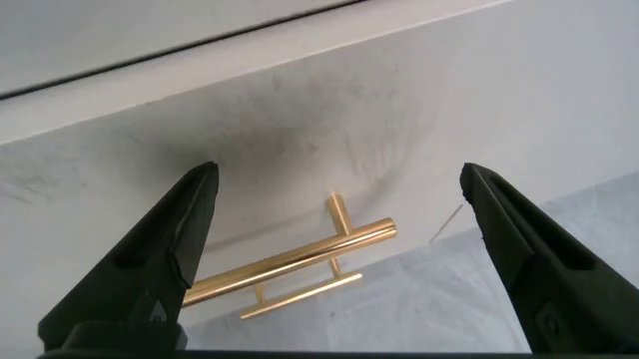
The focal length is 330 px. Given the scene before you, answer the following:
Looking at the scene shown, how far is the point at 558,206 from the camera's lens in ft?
2.19

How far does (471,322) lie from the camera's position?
23.27 inches

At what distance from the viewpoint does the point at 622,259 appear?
0.61 m

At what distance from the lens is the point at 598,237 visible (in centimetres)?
63.5

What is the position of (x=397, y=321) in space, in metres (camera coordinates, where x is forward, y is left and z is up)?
(0.603, -0.151, -0.262)

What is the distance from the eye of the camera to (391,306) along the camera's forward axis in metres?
0.62

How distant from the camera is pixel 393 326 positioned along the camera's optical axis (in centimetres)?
60.0

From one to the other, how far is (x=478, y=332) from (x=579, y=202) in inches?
14.01

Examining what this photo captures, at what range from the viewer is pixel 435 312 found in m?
0.60

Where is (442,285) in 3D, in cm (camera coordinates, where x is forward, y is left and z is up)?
(62.4, -24.4, -20.2)

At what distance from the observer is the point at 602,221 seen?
2.131 ft

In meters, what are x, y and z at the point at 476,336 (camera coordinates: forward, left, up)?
(0.581, -0.289, -0.280)

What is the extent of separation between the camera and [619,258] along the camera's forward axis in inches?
24.18

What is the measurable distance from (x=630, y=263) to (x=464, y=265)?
0.998 feet
